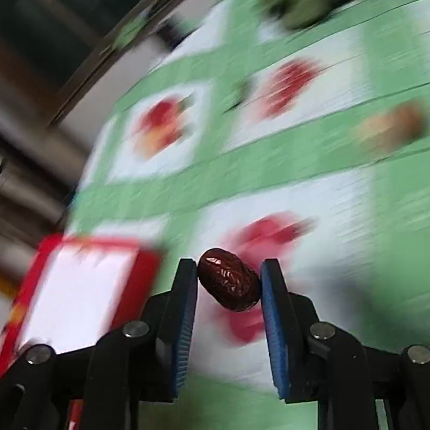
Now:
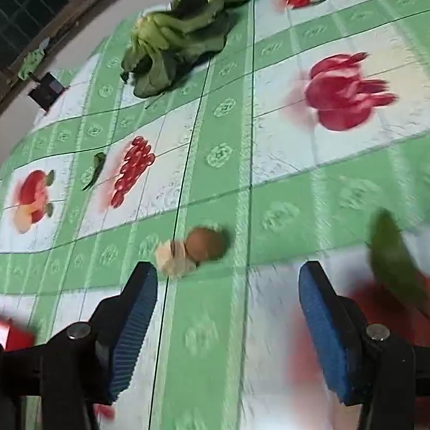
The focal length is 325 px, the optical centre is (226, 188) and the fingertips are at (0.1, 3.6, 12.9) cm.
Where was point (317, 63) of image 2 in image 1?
out of view
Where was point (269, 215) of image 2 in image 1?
out of view
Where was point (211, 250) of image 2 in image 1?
[414, 128]
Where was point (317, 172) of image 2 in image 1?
out of view
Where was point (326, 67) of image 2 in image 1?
out of view
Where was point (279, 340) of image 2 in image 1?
out of view
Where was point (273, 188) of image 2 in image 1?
out of view
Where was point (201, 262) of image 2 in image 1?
[406, 138]
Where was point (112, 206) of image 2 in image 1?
[272, 116]
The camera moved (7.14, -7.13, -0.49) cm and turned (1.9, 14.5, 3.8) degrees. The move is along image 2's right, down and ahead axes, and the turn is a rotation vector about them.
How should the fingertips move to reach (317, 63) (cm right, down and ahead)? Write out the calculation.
In image 1: out of view, so can't triangulate
Depth by eye ≈ 24.6 cm
Right of the camera ≈ 7.5 cm
Down from the camera ≈ -10.3 cm
From the fingertips = (right, down, depth) - fingertips = (7.5, -10.3, 24.6) - (0.1, 3.6, 12.9) = (7.4, -13.9, 11.7) cm
Between the fingers? no
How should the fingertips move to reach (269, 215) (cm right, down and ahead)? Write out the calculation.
In image 1: out of view, so can't triangulate
Depth by eye ≈ 19.0 cm
Right of the camera = (x - centre x) · depth / focal length = (269 - 226) · 19.0 / 325 = 2.5 cm
Down from the camera = (y - centre y) · depth / focal length = (215 - 188) · 19.0 / 325 = 1.6 cm
From the fingertips = (right, down, depth) - fingertips = (2.5, 1.6, 19.0) - (0.1, 3.6, 12.9) = (2.4, -2.0, 6.1) cm
Between the fingers? no
